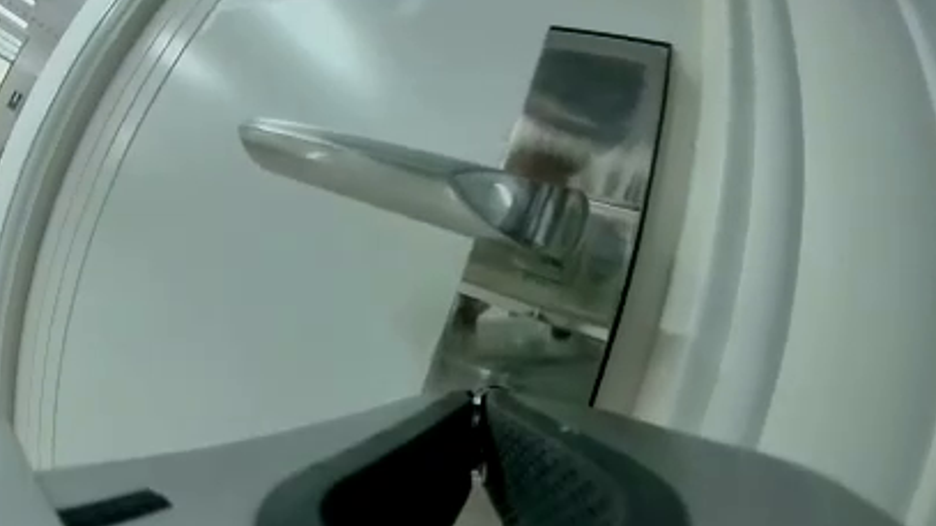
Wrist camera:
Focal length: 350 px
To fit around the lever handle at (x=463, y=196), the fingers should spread 2.1 cm.
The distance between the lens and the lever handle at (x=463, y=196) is 10.0 cm.
